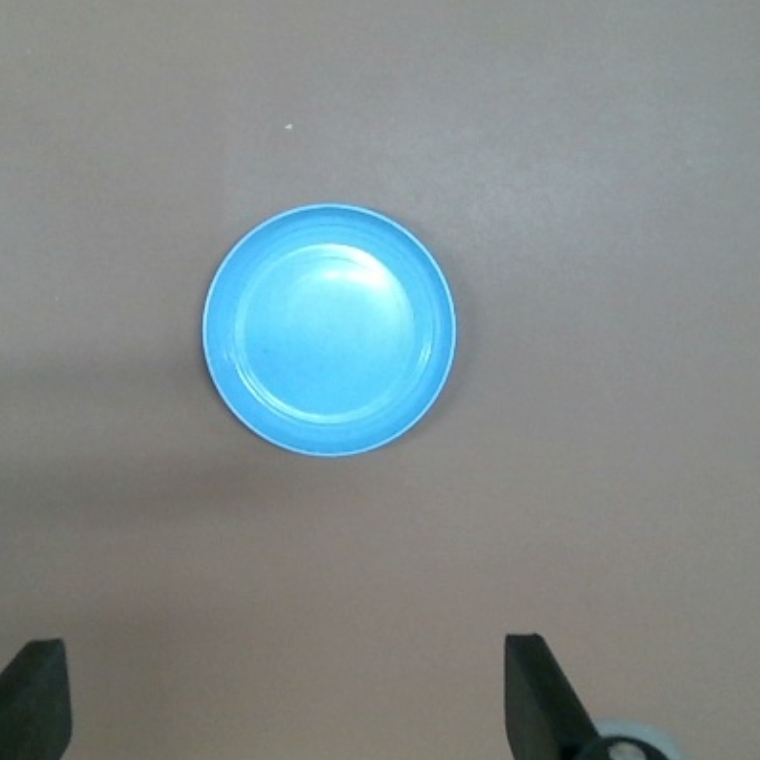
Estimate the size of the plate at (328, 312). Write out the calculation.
Real span: about 19.8 cm
Opposite edges: (203, 330), (454, 330)
Span in pixels = 454 - 203 = 251 px
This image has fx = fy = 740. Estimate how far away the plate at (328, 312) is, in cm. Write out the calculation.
Depth = focal length * real span / span in pixels = 740 * 19.8 / 251 = 58.4 cm
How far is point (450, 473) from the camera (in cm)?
61.8
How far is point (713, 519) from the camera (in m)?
0.62
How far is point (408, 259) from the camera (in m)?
0.58
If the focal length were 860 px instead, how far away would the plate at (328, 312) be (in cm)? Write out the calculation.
Depth = focal length * real span / span in pixels = 860 * 19.8 / 251 = 67.8 cm
